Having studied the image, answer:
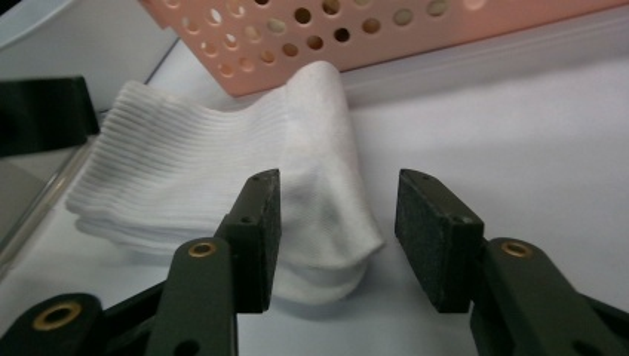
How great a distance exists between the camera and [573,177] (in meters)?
0.100

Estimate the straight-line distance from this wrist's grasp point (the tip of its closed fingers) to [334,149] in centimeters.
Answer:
2.0

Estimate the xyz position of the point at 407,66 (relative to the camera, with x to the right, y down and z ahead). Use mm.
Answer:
(48, -58, 165)

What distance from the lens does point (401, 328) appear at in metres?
0.095

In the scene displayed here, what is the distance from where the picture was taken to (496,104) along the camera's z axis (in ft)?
0.422

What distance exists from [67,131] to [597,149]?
0.555 ft

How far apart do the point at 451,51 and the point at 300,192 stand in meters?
0.108

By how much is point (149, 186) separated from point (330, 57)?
117mm

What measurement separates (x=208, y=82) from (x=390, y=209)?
0.645 ft

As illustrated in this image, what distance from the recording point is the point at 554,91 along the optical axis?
0.121m

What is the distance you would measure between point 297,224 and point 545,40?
0.434 feet

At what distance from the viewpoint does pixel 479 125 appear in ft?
0.413

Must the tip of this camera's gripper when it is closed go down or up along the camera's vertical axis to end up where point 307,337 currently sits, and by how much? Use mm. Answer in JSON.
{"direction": "down", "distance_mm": 44}

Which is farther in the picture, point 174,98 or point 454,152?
point 174,98

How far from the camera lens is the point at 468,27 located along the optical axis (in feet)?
0.483

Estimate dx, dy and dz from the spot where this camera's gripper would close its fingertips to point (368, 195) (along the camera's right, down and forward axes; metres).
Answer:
(0.011, -0.002, 0.006)

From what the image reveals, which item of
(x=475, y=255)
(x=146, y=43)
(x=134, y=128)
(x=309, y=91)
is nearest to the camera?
(x=475, y=255)

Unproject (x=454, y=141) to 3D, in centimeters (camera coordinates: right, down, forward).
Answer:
(5.6, -1.5, 12.6)

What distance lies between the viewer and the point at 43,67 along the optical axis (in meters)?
0.254

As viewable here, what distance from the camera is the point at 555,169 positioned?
10.4 cm

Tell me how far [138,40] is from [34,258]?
0.196 meters

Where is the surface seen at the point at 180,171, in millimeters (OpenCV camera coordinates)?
(-70, -4, 169)

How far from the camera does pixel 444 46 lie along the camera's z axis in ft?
0.517

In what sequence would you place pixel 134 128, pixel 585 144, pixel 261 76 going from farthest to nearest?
pixel 261 76, pixel 134 128, pixel 585 144

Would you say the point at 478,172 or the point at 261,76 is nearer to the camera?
the point at 478,172

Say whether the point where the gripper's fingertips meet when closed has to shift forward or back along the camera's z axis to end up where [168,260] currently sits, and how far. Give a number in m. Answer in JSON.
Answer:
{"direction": "forward", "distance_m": 0.037}

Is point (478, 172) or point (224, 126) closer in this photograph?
point (478, 172)
